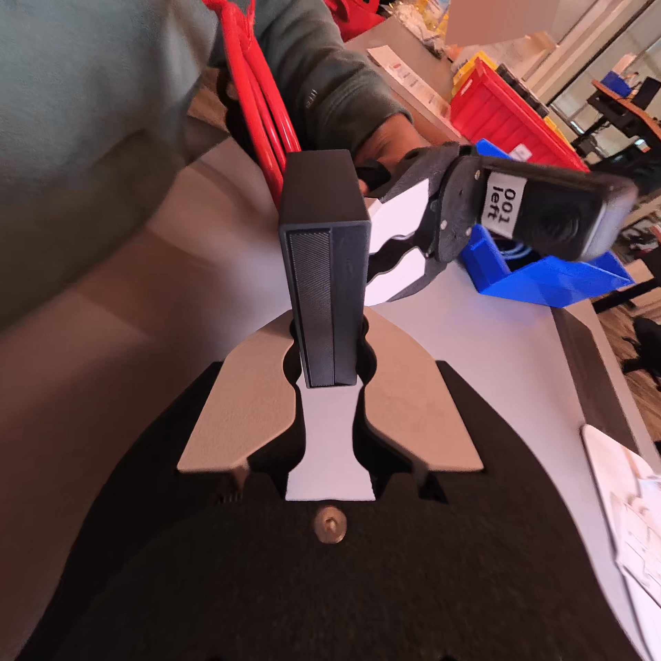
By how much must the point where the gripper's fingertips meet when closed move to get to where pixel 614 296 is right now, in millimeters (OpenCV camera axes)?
(2009, -234, 1816)

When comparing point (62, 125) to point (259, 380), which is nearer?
point (259, 380)

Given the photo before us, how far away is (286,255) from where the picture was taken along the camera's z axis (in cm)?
7.6

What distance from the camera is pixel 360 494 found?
0.599 feet

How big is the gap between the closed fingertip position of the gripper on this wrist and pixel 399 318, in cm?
15.7

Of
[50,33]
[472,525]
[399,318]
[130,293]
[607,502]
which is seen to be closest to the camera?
[472,525]

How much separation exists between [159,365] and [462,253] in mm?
411

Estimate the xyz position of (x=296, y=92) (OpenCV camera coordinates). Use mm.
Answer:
(-33, -234, 273)

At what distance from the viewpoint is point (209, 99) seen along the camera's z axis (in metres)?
0.299

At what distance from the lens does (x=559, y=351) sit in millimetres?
440

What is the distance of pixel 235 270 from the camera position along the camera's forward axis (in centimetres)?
21.5

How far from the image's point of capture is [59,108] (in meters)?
0.127

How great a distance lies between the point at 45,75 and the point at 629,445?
0.685 metres

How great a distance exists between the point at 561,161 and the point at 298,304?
2.920 ft

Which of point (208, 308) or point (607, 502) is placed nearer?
point (208, 308)

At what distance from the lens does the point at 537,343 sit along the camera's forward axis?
0.415 metres

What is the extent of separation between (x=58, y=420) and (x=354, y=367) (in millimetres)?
140

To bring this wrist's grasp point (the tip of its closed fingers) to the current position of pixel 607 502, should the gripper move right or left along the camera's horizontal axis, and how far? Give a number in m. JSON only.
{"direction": "right", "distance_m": 0.305}

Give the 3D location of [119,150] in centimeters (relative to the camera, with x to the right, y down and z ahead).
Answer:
(-13.3, -11.3, 17.4)

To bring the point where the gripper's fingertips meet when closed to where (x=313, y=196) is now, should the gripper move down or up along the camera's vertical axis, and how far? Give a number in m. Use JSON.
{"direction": "up", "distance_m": 0.030}

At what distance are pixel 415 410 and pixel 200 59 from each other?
289 millimetres

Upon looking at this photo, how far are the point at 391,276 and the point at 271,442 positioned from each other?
14.0 centimetres

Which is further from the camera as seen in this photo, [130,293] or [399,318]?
[399,318]

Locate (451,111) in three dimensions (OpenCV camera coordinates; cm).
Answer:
(31.5, -57.0, 72.2)

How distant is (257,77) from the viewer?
11.5 cm

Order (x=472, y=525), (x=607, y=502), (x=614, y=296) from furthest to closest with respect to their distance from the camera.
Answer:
(x=614, y=296)
(x=607, y=502)
(x=472, y=525)

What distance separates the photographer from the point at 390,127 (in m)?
0.232
